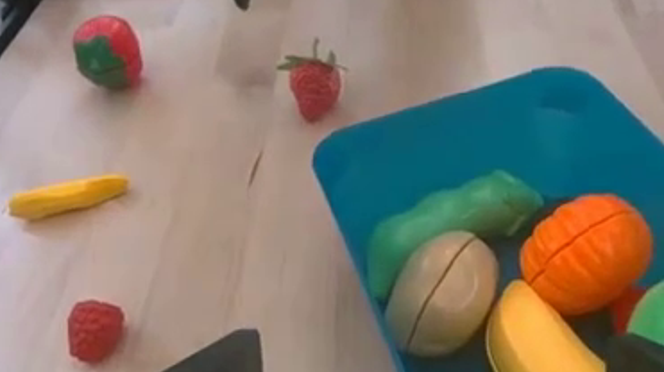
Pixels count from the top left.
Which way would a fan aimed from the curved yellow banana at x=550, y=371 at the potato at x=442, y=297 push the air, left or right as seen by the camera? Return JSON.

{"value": "left"}

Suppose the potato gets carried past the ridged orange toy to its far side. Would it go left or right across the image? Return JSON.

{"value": "right"}

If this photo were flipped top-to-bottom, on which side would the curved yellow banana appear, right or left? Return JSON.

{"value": "right"}

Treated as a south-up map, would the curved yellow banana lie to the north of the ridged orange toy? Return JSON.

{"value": "yes"}

